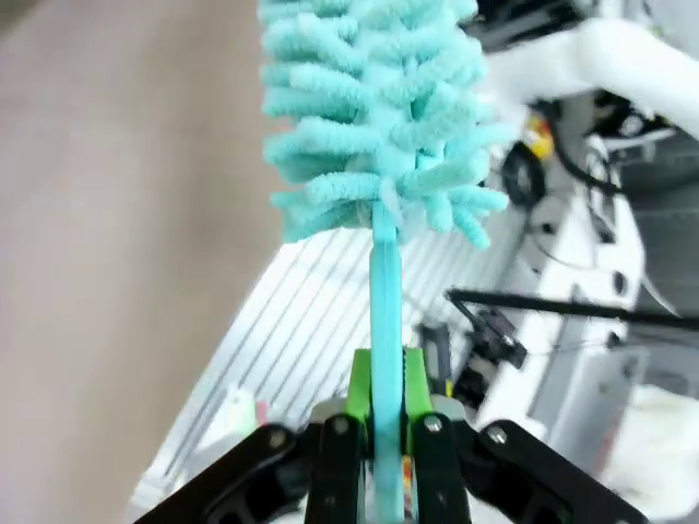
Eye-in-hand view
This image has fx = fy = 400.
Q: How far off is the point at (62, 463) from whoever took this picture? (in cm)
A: 29.1
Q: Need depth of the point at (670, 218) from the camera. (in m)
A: 2.233
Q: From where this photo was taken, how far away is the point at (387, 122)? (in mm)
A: 89
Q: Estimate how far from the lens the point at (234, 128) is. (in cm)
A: 37.7
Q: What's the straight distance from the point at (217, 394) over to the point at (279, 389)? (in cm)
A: 9.4
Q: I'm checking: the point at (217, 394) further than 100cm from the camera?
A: No
